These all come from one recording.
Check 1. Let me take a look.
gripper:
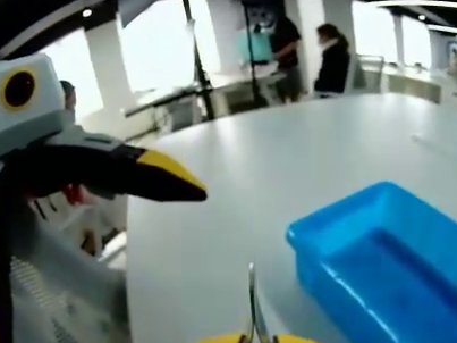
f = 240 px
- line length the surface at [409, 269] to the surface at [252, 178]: 24.6 centimetres
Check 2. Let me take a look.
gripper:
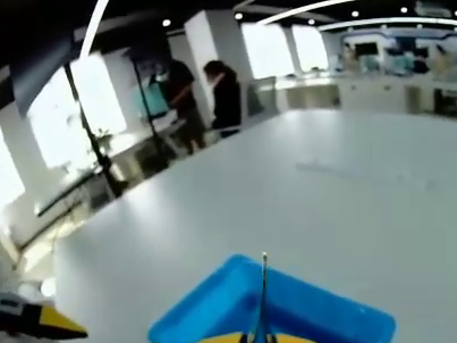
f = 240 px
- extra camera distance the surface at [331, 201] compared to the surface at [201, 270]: 5.7 centimetres
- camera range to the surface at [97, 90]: 347.9 centimetres
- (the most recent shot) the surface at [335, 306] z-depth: 14.9 centimetres
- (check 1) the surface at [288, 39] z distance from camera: 221.7 centimetres
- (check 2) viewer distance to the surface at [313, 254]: 26.8 centimetres
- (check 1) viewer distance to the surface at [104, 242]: 88.2 centimetres
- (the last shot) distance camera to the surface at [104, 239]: 48.7 centimetres
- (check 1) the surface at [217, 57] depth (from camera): 380.4 centimetres
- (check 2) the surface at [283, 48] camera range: 469.1 centimetres
